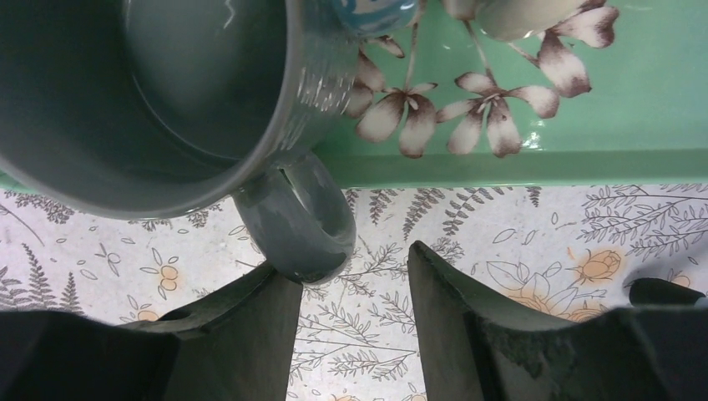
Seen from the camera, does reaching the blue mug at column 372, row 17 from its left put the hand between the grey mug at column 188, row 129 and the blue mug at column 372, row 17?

yes

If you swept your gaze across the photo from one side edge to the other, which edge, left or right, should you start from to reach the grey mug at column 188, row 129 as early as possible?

left

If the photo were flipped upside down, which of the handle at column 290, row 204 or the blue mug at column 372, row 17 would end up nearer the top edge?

the handle

